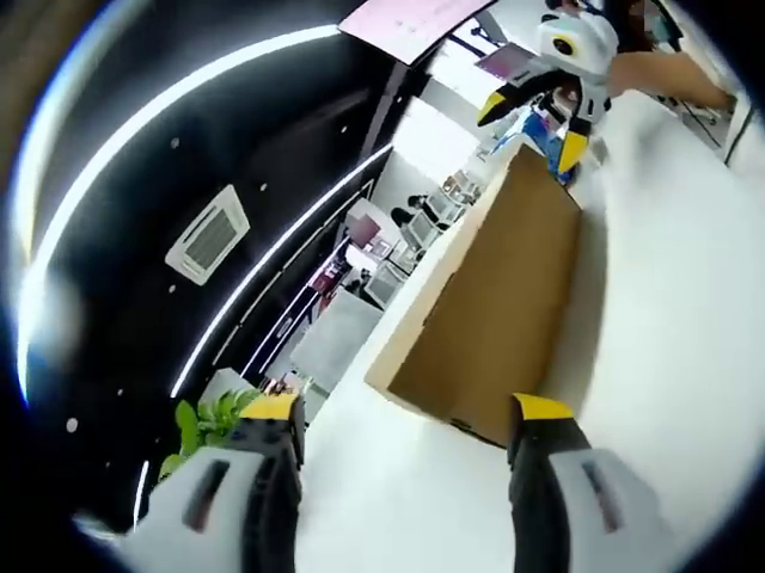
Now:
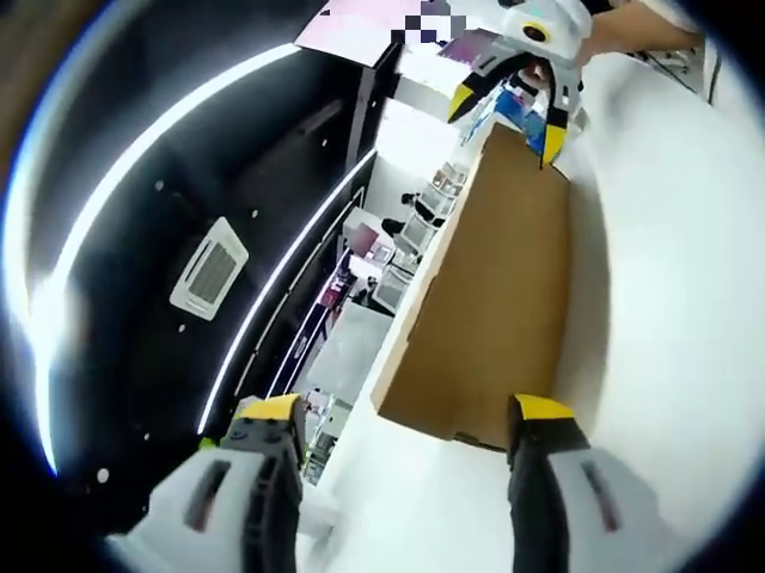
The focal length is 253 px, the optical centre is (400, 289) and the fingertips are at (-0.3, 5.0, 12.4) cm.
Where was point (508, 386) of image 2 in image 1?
[504, 379]
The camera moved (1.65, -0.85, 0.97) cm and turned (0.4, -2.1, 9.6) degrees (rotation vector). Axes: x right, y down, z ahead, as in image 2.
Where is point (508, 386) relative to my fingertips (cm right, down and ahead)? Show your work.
Match in image 1: (504, 379)
Lens distortion: large, but it has little effect on this depth
Corrected for the turn = (504, 379) rotated by (-0.4, 2.1, -9.6) degrees = (529, 363)
Shift in y = 363 - 386 = -23 px
Pixels from centre = 363 - 289 = 74 px
Depth = (focal length × move down - pixels from centre × move ahead) / shift = (253 × (-0.85) - 74 × 0.97) / (-23) = (-215.05 - 71.78) / (-23) = -286.83 / (-23) = 12.5 cm
Right of the camera ≈ 6.0 cm
Down from the camera ≈ 5.4 cm
Offset = (right, down, depth) - fingertips = (6.0, 5.4, 12.5) - (-0.3, 5.0, 12.4) = (6.3, 0.4, 0.1) cm
If I closed now, would that point be between the fingertips? no
